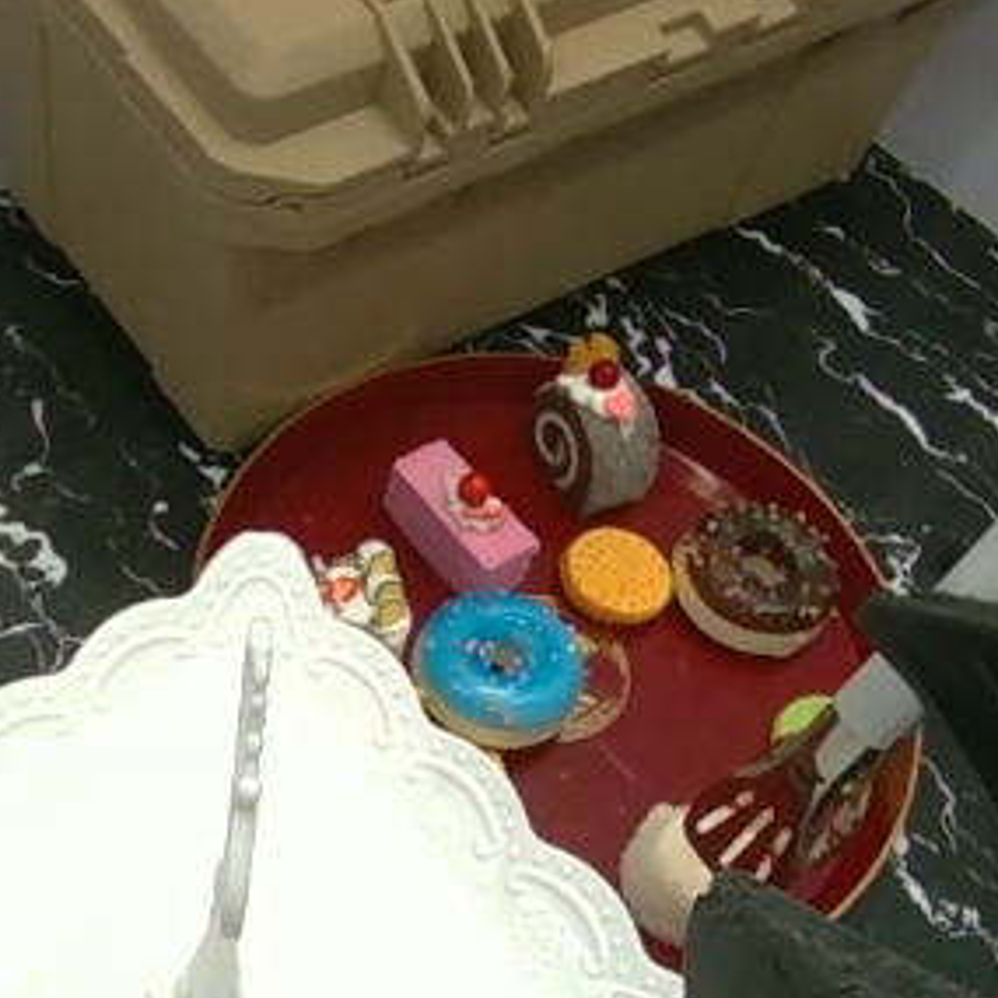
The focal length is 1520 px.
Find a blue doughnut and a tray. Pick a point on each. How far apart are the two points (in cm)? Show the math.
Blue doughnut: pixel (499, 663), depth ≈ 60.6 cm
Tray: pixel (695, 691), depth ≈ 63.6 cm
Offset in the image plane ≈ 8.7 cm
Depth offset = 63.6 - 60.6 = 3.0 cm
Straight-line distance = √(offset in the image plane² + depth offset²) = √(8.7² + 3.0²) = 9.2 cm
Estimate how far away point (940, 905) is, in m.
0.606
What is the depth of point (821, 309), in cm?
76.4
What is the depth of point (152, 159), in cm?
55.8
